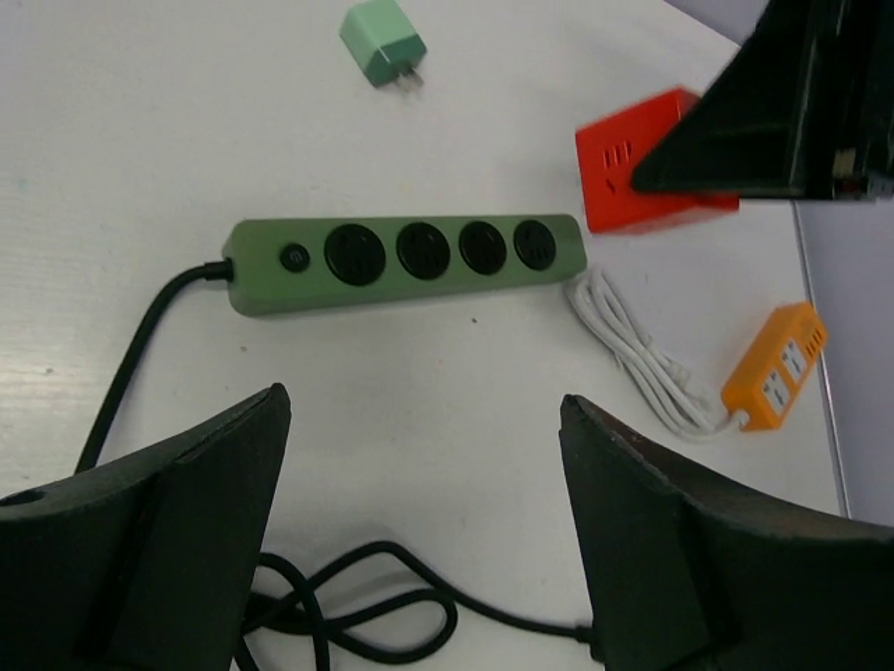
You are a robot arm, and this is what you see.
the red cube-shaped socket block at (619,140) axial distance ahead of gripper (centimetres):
17.3
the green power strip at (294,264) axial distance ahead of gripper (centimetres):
13.3
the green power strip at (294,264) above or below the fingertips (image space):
above
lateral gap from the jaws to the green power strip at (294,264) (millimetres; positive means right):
-76
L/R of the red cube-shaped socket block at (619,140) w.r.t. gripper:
right
